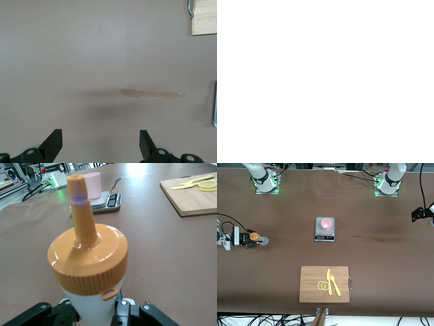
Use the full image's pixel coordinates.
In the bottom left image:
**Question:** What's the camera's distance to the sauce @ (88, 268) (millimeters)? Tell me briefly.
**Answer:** The estimated depth of the sauce @ (88, 268) from the camera is 70 millimeters.

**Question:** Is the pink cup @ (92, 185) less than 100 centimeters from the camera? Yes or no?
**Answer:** yes

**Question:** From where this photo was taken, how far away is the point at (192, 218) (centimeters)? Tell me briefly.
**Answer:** Relative to the camera, the point at (192, 218) sits at a depth of 36.3 centimeters.

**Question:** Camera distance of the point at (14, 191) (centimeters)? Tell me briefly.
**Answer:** The range from the camera to the point at (14, 191) is 158.1 centimeters.

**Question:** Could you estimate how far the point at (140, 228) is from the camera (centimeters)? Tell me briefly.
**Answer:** The point at (140, 228) sits 36.9 centimeters from the camera.

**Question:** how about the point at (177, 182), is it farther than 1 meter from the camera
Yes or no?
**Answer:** no

